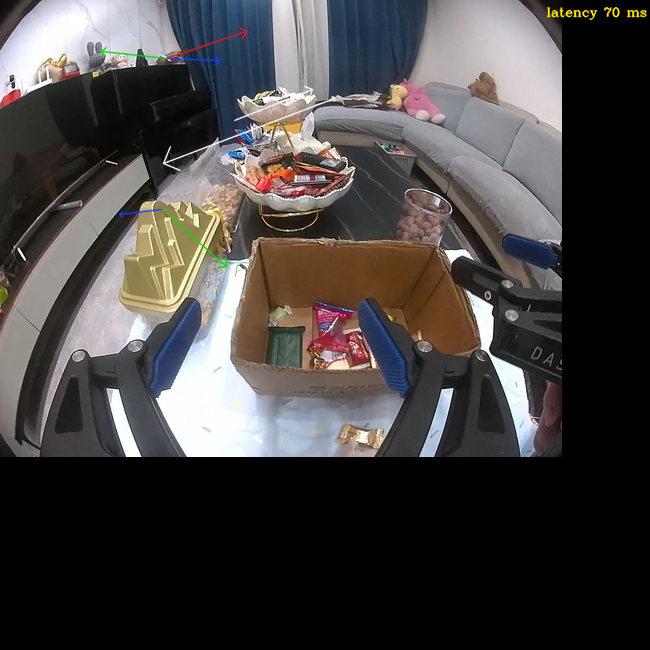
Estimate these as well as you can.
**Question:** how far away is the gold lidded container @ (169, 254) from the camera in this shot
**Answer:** about 280 millimetres

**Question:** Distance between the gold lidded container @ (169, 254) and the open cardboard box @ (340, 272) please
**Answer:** about 230 millimetres

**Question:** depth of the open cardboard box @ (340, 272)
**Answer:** about 279 millimetres

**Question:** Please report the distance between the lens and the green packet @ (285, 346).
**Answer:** about 277 millimetres

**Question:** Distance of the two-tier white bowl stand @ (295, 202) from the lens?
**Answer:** about 429 millimetres

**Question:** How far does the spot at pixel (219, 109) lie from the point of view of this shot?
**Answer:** about 2242 millimetres

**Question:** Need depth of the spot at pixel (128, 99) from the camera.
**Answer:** about 1245 millimetres

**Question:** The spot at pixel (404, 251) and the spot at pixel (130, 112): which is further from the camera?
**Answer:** the spot at pixel (130, 112)

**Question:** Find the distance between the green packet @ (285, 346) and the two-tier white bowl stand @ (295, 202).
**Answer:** about 259 millimetres

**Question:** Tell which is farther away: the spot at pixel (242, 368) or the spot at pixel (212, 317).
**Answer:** the spot at pixel (212, 317)

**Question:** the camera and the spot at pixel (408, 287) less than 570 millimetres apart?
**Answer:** yes

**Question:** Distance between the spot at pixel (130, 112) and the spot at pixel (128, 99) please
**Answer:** about 220 millimetres

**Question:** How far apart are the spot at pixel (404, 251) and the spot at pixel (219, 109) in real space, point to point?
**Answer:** about 2564 millimetres

